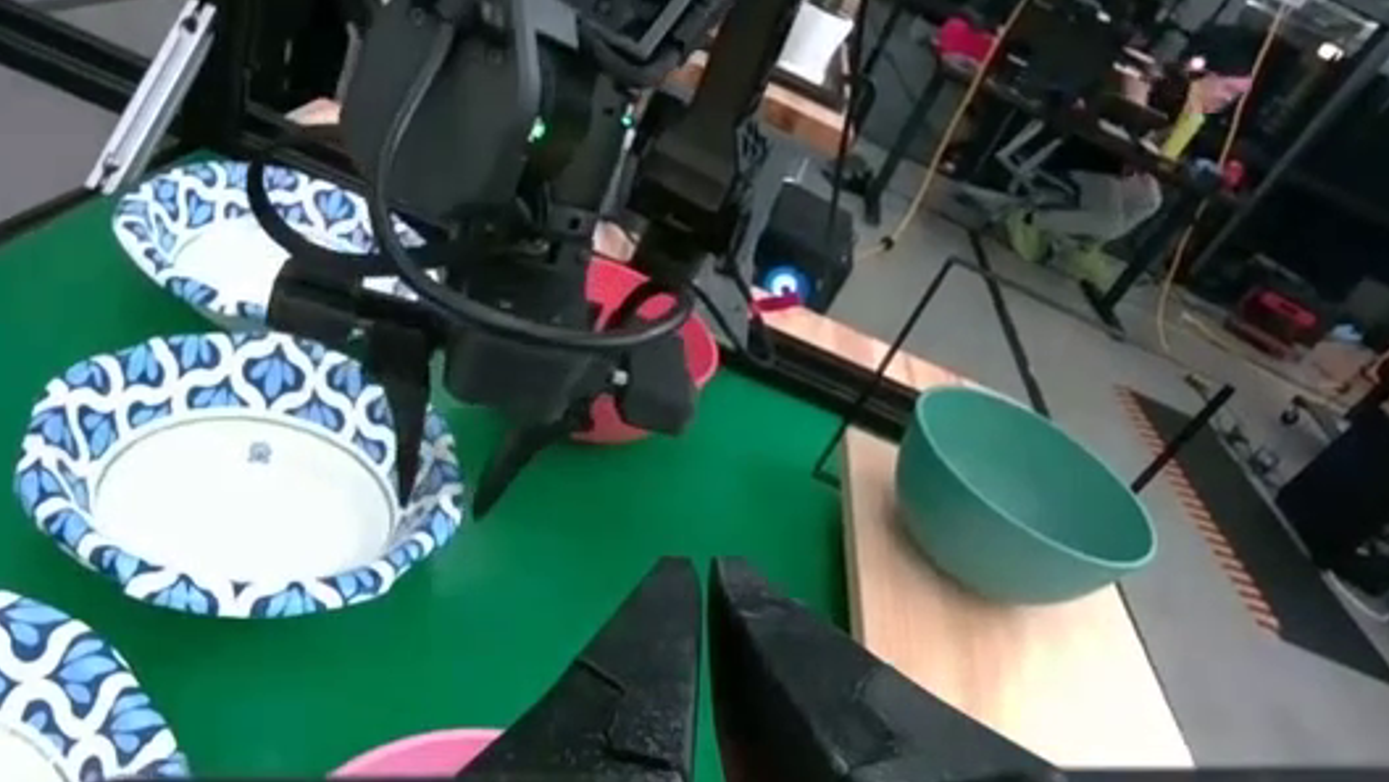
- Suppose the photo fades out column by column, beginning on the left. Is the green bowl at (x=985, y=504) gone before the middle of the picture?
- no
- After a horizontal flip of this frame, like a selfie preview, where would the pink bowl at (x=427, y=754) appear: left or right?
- right
